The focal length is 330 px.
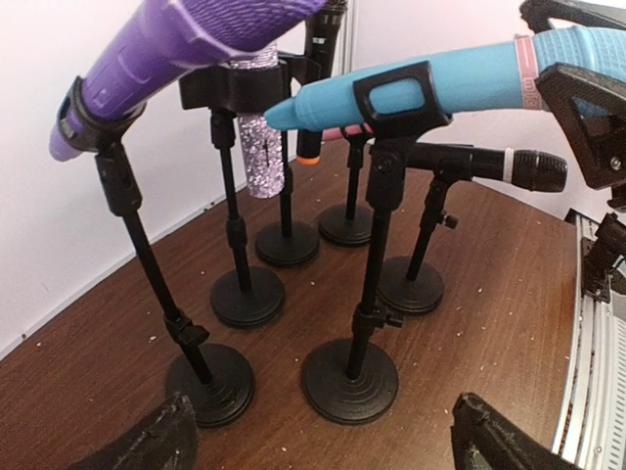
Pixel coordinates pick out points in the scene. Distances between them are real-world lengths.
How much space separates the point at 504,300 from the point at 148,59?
21.53 inches

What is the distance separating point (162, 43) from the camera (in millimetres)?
82

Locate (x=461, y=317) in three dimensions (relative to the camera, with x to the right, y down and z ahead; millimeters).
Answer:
(207, 108, 451)

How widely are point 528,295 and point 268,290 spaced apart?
43.0 cm

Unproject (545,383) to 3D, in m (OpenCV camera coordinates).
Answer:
(0.312, 0.193, 0.360)

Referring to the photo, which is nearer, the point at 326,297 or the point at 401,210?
the point at 326,297

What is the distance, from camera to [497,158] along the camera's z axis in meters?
0.31

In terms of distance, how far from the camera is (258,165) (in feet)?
0.97

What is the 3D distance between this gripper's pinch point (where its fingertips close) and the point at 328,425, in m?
0.29

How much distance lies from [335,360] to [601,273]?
56.2 cm

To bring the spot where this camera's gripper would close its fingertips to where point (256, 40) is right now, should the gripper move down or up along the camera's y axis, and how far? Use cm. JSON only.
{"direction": "up", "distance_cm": 11.2}

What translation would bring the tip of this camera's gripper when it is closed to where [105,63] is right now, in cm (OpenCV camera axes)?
(-9.2, -12.9, 1.0)

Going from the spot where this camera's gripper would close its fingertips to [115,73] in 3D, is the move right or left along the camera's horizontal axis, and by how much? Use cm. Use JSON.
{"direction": "left", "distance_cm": 8.4}

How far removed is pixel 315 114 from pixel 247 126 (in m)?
0.10

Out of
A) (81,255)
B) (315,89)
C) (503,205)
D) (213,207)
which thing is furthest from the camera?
(503,205)

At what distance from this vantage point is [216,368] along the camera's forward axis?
366 millimetres

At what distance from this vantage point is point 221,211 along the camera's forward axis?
63.4cm

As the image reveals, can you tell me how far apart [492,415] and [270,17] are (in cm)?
12.4

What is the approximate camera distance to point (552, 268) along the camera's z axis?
531 mm

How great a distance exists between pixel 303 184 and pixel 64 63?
1.732ft

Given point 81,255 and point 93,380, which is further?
point 81,255

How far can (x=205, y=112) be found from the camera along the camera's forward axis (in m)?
0.57

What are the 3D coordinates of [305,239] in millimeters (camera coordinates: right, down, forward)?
(-27, -9, 550)

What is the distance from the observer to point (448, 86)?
5.50 inches

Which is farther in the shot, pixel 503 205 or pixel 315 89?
pixel 503 205

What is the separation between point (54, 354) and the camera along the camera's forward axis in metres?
0.36

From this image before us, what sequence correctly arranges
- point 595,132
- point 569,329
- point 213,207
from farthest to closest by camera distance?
point 213,207, point 569,329, point 595,132
